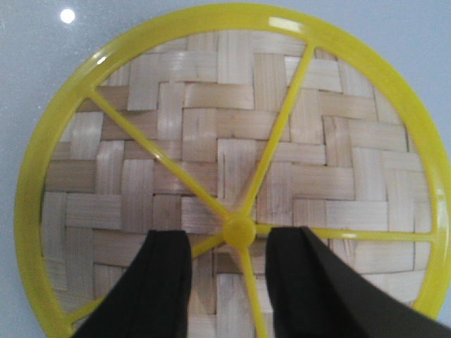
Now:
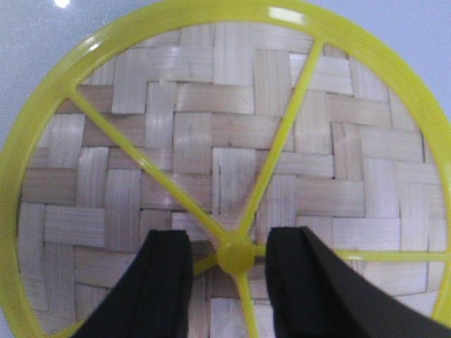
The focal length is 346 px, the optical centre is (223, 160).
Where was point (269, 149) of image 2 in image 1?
[268, 140]
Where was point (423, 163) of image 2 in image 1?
[407, 152]
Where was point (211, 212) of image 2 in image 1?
[216, 196]
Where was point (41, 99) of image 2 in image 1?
[64, 99]
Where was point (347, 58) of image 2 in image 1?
[336, 60]
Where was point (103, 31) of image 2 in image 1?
[119, 39]
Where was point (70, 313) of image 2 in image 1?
[89, 291]
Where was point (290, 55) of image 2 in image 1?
[285, 58]
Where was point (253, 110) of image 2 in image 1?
[253, 105]
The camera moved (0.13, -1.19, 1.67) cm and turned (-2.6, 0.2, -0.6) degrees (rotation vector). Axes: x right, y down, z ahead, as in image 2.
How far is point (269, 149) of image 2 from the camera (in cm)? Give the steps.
Match in image 1: (268, 140)
Lens distortion: small
Corrected for the turn = (268, 140) rotated by (2.6, -0.2, 0.6) degrees = (267, 125)
Disparity in y = 125 - 149 = -24 px
Pixels from centre = 125 - 160 = -35 px
Depth = (focal length * move down - pixels from centre * move ahead) / disparity = (346 * (-1.19) - (-35) * 1.67) / (-24) = (-411.74 - (-58.45)) / (-24) = -353.29 / (-24) = 14.7 cm
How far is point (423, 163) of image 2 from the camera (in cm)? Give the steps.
Match in image 1: (407, 152)
Lens distortion: small
Corrected for the turn = (407, 152) rotated by (2.6, -0.2, 0.6) degrees = (406, 138)
Disparity in y = 138 - 163 = -25 px
Pixels from centre = 138 - 160 = -22 px
Depth = (focal length * move down - pixels from centre * move ahead) / disparity = (346 * (-1.19) - (-22) * 1.67) / (-25) = (-411.74 - (-36.74)) / (-25) = -375 / (-25) = 15.0 cm
